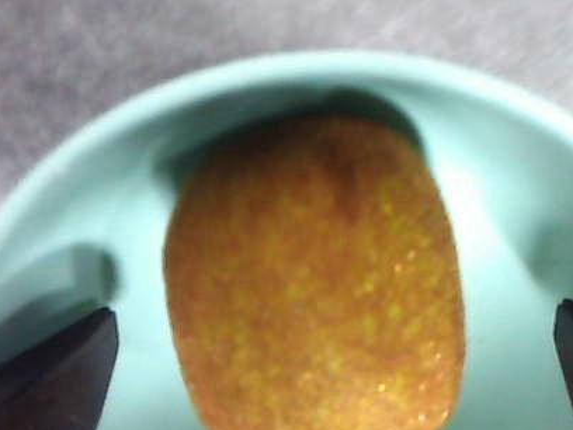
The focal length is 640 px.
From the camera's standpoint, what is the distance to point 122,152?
10.9cm

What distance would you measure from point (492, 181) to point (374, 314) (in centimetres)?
4.6

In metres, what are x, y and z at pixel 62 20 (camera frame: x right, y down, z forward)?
(-0.048, -0.042, 0.138)

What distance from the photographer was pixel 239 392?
0.363 feet

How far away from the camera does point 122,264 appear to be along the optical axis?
0.139 metres

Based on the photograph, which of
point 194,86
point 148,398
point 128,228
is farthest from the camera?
point 148,398

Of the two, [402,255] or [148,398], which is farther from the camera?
[148,398]

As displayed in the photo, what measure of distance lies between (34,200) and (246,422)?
0.050 m

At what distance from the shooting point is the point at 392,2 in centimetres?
13.3

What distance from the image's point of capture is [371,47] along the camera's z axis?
13.7 centimetres

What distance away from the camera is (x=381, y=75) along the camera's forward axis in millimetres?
105

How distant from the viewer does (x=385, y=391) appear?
10.9cm

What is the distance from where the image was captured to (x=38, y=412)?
102mm

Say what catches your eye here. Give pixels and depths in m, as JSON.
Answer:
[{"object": "orange-brown fruit", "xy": [313, 294], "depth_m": 0.104}]

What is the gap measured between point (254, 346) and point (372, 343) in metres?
0.019

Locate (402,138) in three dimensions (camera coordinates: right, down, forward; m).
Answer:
(0.022, -0.015, 0.119)

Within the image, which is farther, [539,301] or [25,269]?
[539,301]

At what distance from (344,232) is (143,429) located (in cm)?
7.4
